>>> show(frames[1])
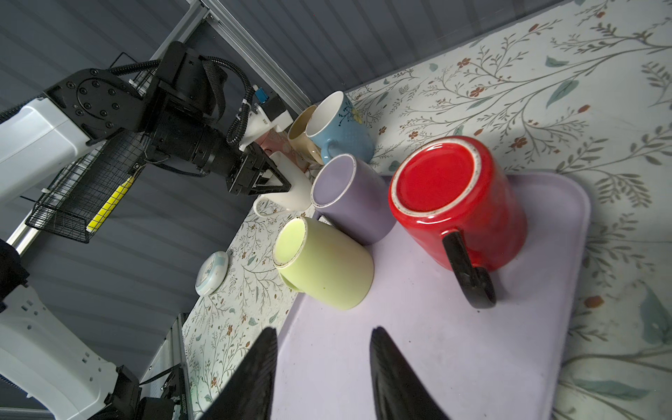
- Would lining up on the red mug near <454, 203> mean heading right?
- yep
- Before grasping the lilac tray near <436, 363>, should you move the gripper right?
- yep
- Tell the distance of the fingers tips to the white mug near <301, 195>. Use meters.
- Close to 0.363 metres.
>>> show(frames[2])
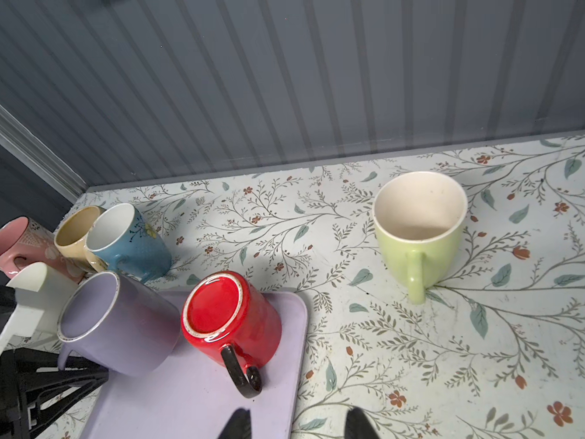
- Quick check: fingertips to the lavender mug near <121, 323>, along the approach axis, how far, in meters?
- I'd say 0.170 metres.
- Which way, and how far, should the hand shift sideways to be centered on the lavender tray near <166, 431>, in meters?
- About 0.148 metres to the left, I think.
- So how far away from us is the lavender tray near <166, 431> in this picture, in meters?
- Maybe 0.338 metres.
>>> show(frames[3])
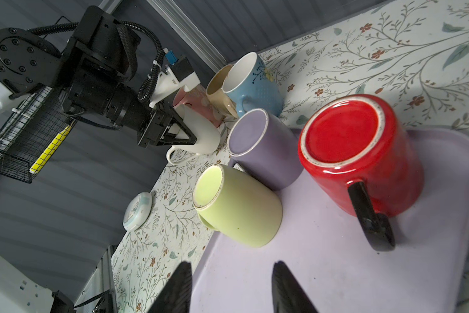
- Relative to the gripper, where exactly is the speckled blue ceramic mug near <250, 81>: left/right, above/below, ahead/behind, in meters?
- Roughly 0.034 metres to the right, 0.034 metres up and 0.288 metres forward.
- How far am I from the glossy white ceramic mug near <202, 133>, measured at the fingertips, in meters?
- 0.356 metres.
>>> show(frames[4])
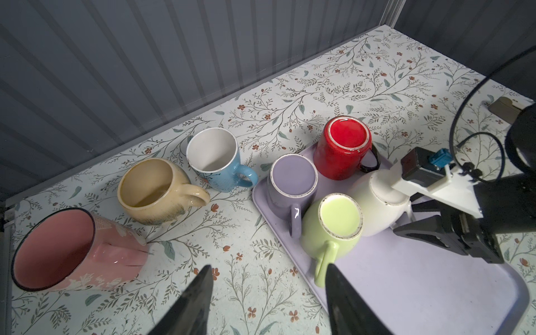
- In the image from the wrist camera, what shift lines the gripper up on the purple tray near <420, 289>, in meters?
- Move the gripper 0.233 metres to the right and 0.195 metres down.
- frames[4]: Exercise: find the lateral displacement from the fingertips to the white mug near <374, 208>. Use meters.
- 0.158 metres to the right to line up with the white mug near <374, 208>.
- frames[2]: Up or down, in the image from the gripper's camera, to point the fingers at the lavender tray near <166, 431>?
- Camera frame says down.
